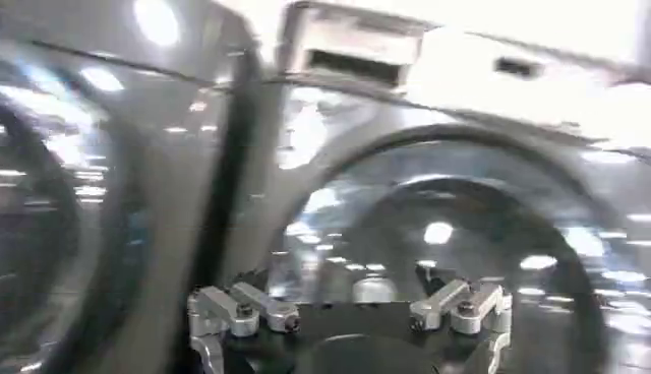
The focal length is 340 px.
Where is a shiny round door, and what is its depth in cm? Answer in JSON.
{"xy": [448, 234], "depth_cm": 47.5}
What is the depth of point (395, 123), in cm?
46.4
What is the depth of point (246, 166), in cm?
49.5
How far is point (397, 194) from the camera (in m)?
0.467
